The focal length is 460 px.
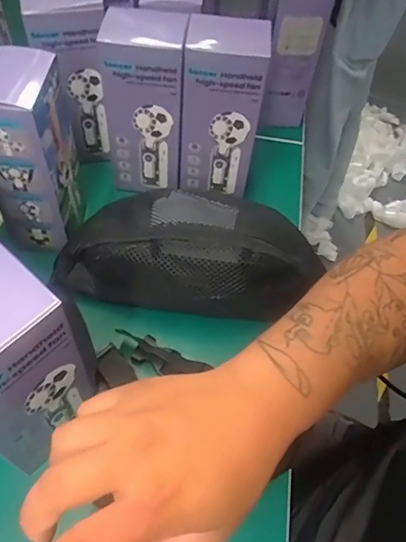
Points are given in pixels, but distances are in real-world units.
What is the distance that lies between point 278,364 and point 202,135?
0.938 ft

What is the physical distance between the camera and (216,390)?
28.0 centimetres

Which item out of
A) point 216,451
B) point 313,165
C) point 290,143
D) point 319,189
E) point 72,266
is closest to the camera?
point 216,451

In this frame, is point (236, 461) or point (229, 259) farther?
point (229, 259)

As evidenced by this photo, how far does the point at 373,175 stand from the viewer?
5.380 ft

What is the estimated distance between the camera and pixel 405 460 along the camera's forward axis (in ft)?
0.978

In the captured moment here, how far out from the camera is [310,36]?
54.0 centimetres

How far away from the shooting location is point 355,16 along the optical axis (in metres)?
0.820

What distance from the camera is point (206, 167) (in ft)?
1.728

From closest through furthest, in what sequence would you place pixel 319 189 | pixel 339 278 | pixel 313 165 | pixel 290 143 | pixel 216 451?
pixel 216 451, pixel 339 278, pixel 290 143, pixel 313 165, pixel 319 189

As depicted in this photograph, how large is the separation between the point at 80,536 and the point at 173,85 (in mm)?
381

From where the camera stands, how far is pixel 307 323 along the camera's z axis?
325 millimetres

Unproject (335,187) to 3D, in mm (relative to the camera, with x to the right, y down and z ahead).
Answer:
(406, -257, 1407)

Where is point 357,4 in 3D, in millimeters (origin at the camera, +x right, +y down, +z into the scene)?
(267, -461, 790)

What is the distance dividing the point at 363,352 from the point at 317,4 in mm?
416

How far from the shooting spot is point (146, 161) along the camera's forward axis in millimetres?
523

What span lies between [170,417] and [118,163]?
1.158 feet

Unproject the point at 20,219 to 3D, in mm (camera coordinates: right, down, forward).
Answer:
(-188, -53, 463)

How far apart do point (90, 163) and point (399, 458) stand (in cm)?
46.9

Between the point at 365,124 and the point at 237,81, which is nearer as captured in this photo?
the point at 237,81

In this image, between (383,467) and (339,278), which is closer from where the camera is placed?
(383,467)

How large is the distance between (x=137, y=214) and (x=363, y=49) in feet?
2.481

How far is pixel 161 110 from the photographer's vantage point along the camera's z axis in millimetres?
464
